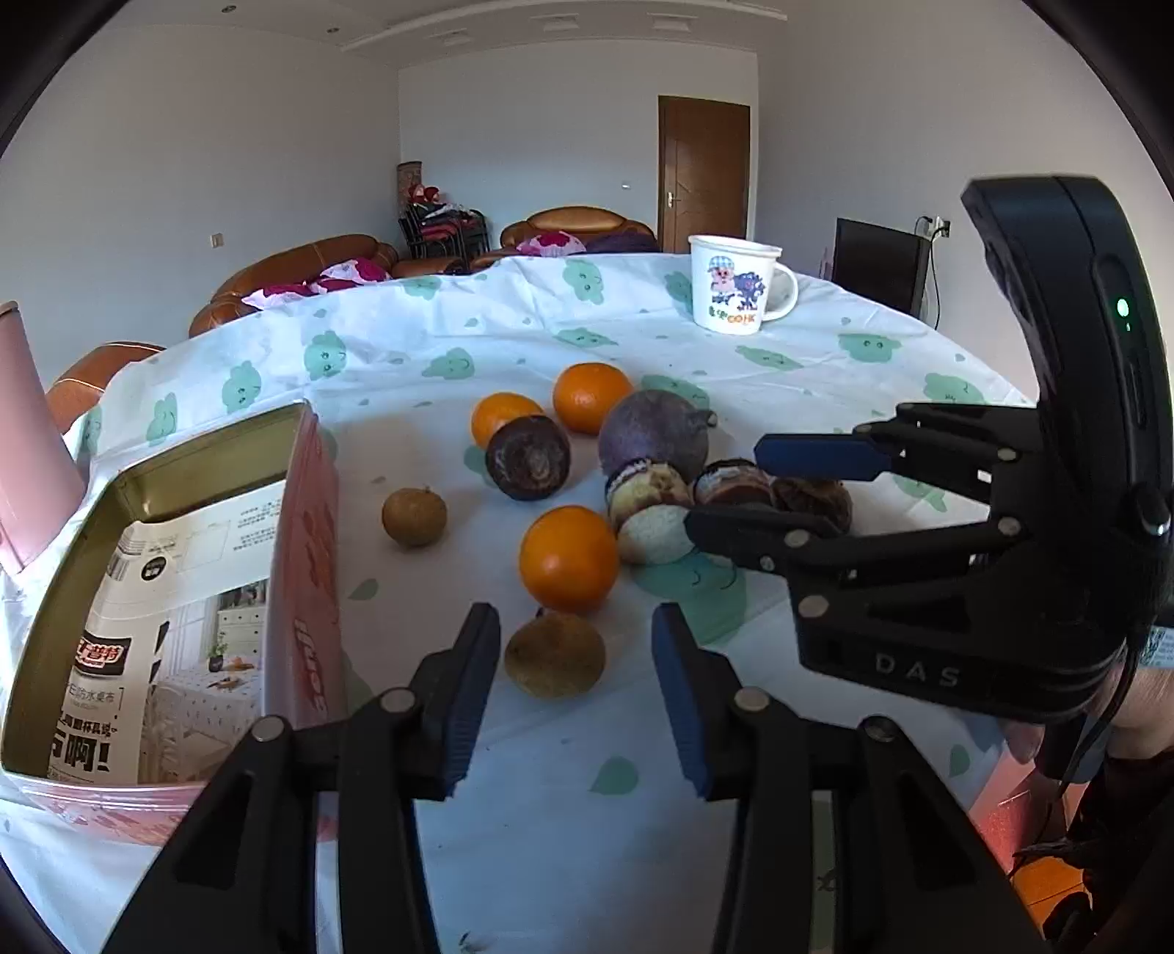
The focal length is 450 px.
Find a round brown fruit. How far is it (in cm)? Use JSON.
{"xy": [556, 657], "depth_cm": 11.8}
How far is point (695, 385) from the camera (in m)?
0.30
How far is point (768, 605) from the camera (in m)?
0.15
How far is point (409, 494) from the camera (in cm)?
17.6
